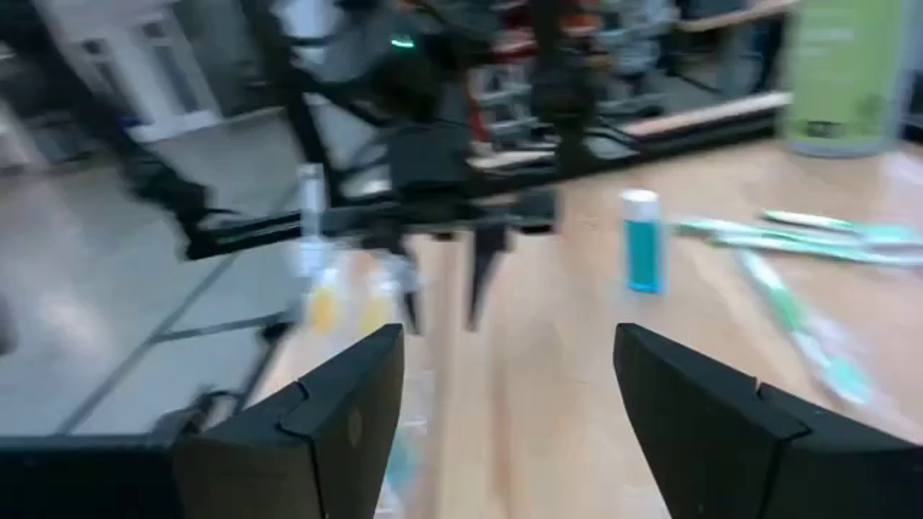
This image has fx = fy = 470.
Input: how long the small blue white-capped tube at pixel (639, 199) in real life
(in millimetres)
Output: about 91 mm
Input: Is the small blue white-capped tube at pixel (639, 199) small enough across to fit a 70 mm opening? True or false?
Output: true
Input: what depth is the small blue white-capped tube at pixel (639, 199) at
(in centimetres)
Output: about 38.3 cm
